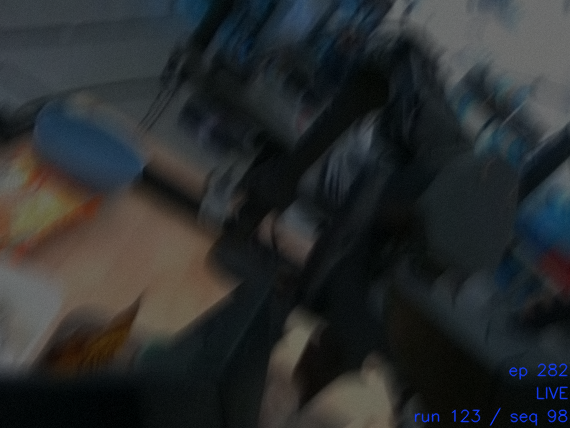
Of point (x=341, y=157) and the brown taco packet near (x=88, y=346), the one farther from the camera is point (x=341, y=157).
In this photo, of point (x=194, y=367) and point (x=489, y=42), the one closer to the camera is point (x=194, y=367).
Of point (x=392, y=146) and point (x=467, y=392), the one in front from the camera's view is point (x=467, y=392).
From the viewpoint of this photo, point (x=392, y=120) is 286mm away.
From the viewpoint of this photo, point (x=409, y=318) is 88mm away.
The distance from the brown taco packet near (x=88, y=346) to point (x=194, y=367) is 255mm.
